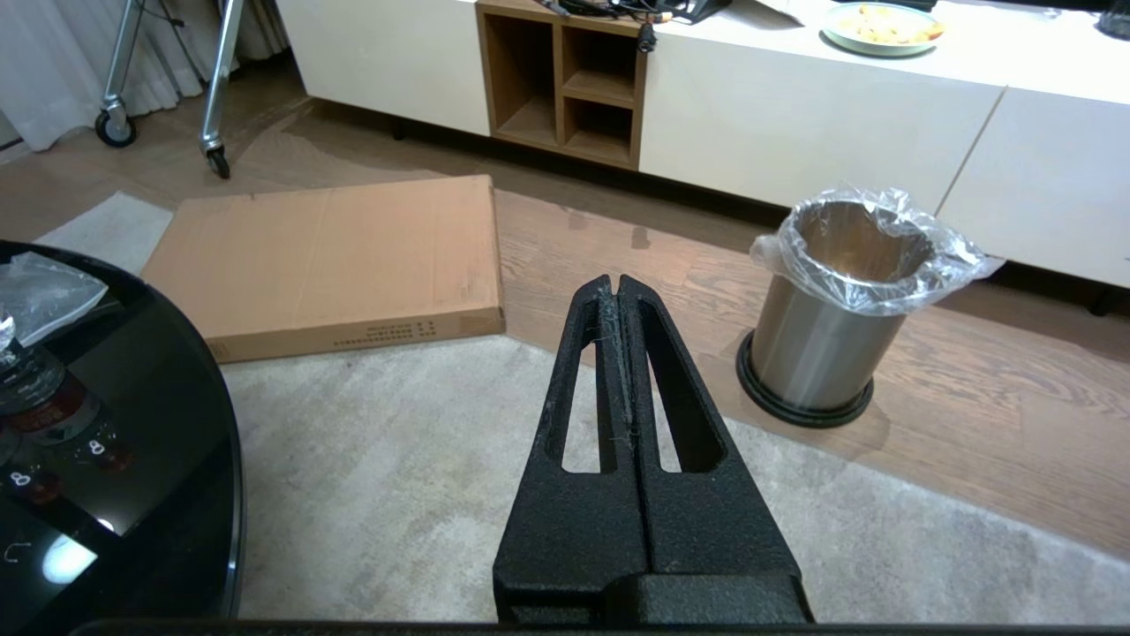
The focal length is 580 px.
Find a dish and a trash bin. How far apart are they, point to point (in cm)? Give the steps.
Dish: at (885, 29), depth ≈ 95.6 cm
Trash bin: at (865, 259), depth ≈ 88.8 cm
Difference in the image plane ≈ 40.4 cm
Depth difference = 95.6 − 88.8 = 6.8 cm
Total distance = √(difference in the image plane² + depth difference²) = √(40.4² + 6.8²) = 41.0 cm
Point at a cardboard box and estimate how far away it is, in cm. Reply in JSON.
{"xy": [342, 268], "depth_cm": 115.5}
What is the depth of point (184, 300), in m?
1.099
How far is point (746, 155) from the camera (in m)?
1.148
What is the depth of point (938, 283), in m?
0.711
